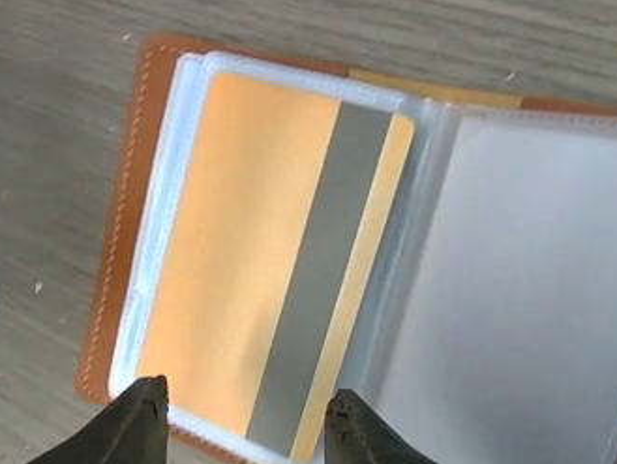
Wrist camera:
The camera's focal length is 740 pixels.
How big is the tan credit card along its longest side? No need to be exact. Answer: 8 centimeters
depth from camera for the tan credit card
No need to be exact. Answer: 17 centimeters
